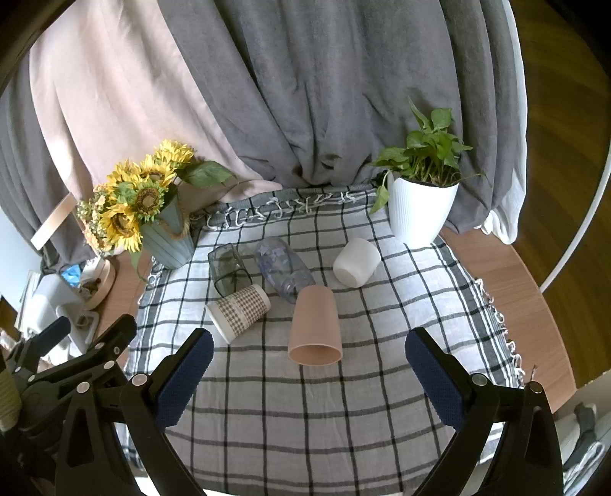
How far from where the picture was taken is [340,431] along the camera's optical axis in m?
0.25

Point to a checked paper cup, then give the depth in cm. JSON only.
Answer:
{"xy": [238, 311], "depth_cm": 33.9}

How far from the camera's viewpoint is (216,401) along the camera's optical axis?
295 millimetres

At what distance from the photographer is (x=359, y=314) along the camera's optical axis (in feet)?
1.22

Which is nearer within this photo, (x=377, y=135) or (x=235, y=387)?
(x=235, y=387)

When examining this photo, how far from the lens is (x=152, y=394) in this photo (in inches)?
2.31

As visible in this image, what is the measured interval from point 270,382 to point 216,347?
0.372ft

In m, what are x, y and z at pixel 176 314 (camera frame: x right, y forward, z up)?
(-0.265, 0.413, -0.105)

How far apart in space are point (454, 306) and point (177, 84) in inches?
28.45

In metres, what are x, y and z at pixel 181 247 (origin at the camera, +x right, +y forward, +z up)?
(-0.287, 0.478, 0.033)

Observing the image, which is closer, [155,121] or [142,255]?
[155,121]

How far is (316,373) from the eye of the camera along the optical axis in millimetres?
316

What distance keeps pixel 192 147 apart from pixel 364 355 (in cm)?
52.7

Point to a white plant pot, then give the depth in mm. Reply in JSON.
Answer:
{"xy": [422, 212], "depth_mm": 377}

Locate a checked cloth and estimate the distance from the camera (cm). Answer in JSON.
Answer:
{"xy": [305, 416], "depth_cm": 27.4}

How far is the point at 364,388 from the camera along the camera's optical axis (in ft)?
0.95

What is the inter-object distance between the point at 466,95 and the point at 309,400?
0.59 m

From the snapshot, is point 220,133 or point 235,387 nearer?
point 235,387

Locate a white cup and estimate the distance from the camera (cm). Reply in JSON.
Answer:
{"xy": [357, 261], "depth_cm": 37.4}

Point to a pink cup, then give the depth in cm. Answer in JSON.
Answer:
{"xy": [316, 326], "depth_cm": 29.8}

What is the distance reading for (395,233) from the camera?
471 mm

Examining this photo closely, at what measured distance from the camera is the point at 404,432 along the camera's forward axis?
0.23 m

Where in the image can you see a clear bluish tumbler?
[284, 267]
